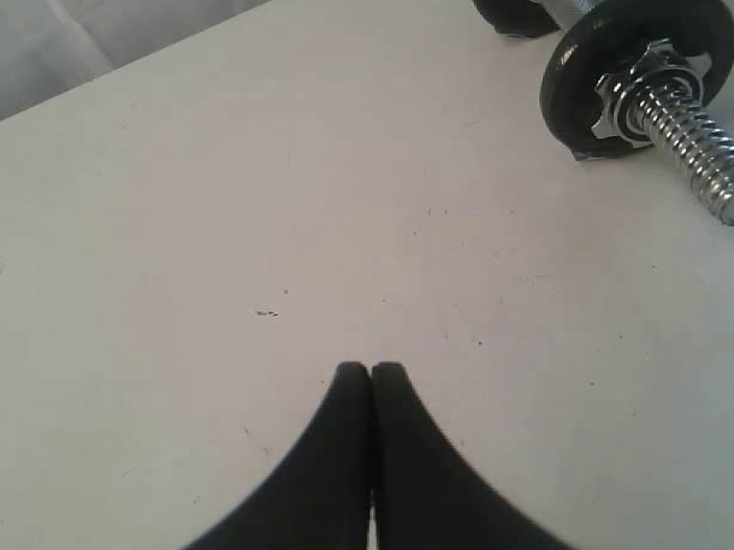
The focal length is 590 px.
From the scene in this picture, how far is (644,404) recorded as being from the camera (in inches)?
8.87

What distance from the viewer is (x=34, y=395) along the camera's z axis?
33.6 cm

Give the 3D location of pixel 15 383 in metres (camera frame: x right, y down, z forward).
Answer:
(-0.204, 0.062, 0.348)

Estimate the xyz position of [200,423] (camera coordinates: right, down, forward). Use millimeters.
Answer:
(-79, 70, 284)

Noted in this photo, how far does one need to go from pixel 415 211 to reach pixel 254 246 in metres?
0.10

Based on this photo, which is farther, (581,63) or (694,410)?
(581,63)

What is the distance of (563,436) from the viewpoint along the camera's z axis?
0.23 metres

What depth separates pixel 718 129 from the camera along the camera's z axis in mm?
244

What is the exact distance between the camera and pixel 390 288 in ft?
1.00

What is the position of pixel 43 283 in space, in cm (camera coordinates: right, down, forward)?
(-22.5, 0.6, 41.4)

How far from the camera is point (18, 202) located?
20.48 inches

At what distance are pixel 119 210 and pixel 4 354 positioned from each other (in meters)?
0.13

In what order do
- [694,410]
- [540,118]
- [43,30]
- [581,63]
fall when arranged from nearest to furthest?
[694,410]
[581,63]
[540,118]
[43,30]

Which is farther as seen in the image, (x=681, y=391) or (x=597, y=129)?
(x=597, y=129)

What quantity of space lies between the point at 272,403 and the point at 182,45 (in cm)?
53.8

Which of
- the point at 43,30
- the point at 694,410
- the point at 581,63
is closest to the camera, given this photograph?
the point at 694,410

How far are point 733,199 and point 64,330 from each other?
1.184ft

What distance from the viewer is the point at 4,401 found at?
1.116ft

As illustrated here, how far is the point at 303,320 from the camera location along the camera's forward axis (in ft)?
1.01

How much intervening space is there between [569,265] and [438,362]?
0.257 ft

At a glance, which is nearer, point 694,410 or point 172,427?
point 694,410

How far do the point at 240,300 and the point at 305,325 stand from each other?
0.05m

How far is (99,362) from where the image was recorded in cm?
33.8
